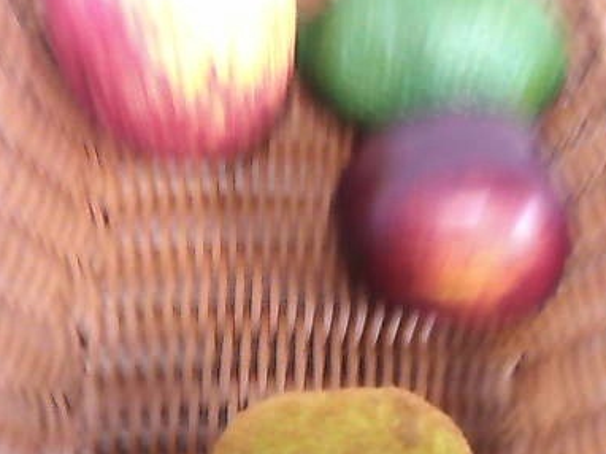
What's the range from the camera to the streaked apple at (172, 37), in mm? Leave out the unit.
182
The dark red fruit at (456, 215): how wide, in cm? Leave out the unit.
5.7
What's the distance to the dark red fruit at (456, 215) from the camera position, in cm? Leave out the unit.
17.5
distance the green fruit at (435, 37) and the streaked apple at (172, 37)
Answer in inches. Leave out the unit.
2.8
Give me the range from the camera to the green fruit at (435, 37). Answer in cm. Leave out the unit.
20.1
